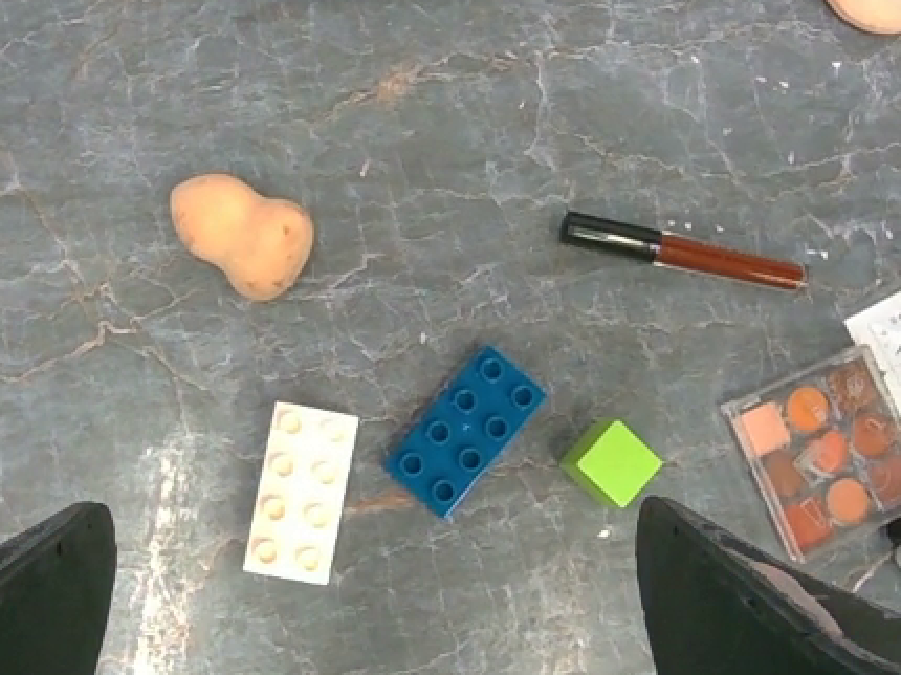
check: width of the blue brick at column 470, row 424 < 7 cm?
Yes.
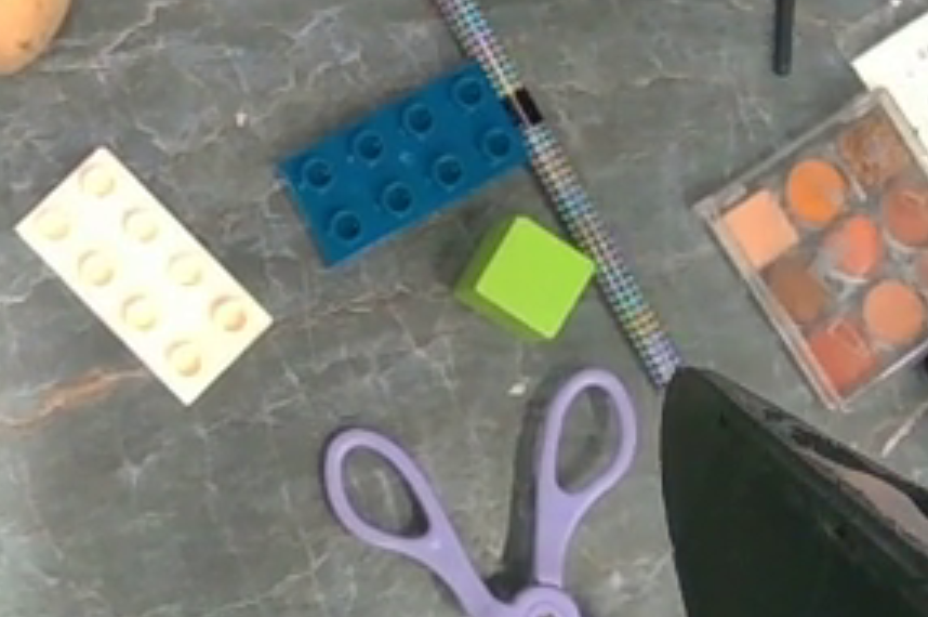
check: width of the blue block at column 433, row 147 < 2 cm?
No.
